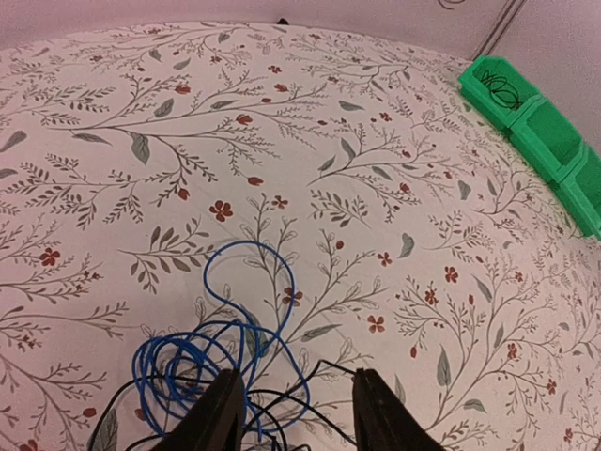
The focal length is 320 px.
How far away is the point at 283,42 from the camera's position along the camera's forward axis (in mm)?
397

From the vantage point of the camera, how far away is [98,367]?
0.14 metres

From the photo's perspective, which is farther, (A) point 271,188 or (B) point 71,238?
(A) point 271,188

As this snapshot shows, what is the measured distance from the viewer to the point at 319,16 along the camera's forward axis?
480mm

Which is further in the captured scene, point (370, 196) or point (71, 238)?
point (370, 196)

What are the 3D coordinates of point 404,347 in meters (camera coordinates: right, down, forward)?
(0.075, 0.089, 0.206)

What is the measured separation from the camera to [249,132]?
27.8 cm

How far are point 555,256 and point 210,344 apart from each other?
1.365 ft

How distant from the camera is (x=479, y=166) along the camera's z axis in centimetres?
36.7

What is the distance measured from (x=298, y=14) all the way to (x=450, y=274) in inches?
18.32

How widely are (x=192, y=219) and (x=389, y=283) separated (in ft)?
0.49

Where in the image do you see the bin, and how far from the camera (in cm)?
(553, 141), 48.4 cm

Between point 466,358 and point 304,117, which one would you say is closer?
point 466,358

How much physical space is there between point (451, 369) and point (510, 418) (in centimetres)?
8.2

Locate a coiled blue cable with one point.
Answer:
[182,357]

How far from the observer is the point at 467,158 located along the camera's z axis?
367mm

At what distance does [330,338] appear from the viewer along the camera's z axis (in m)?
0.20

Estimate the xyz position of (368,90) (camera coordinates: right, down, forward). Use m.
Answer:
(0.091, -0.168, 0.382)

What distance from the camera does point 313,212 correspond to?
24.8 cm
